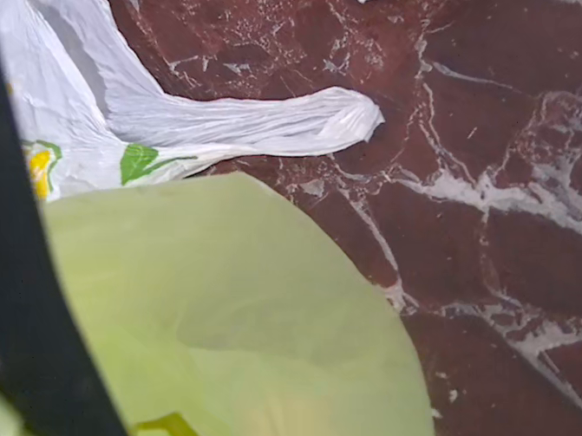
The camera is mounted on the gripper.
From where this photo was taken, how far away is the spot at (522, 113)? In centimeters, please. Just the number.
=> 34.4
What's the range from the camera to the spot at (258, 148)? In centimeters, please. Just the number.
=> 34.4
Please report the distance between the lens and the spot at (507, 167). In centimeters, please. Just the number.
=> 33.6
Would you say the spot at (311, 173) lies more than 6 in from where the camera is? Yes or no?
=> yes
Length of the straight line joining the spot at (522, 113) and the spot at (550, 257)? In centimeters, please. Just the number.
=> 7.8
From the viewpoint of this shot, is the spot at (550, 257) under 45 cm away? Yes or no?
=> yes
